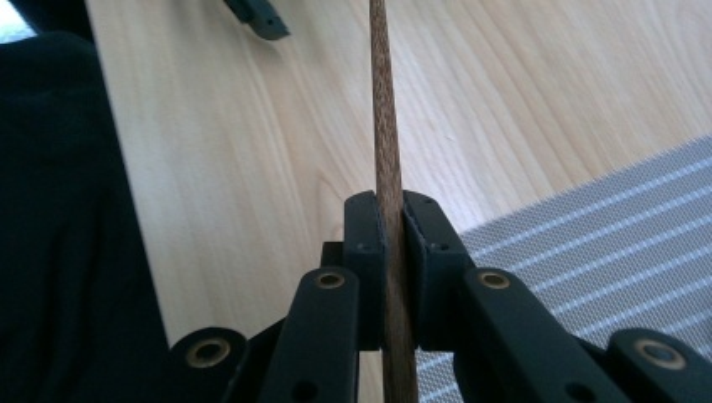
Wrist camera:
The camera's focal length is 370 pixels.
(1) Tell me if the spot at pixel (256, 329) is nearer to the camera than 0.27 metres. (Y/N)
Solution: Y
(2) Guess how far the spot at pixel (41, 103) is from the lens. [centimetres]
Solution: 24.8 centimetres
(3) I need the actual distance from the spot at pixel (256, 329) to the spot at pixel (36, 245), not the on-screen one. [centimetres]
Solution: 13.7 centimetres
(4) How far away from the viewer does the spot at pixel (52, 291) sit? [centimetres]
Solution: 19.9 centimetres
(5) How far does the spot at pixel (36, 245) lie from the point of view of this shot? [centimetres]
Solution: 20.2 centimetres
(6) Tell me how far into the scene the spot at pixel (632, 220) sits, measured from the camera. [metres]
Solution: 0.182 metres
